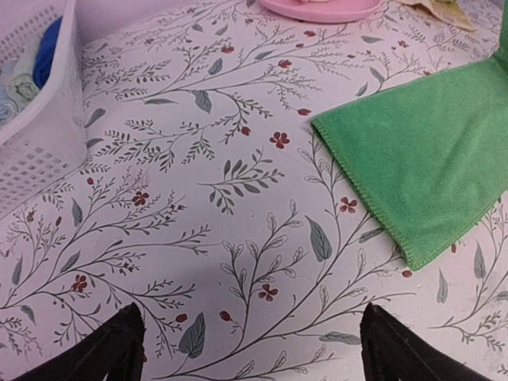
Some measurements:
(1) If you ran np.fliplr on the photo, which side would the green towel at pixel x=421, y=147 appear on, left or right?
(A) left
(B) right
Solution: A
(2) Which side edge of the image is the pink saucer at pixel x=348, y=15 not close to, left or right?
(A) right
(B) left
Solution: B
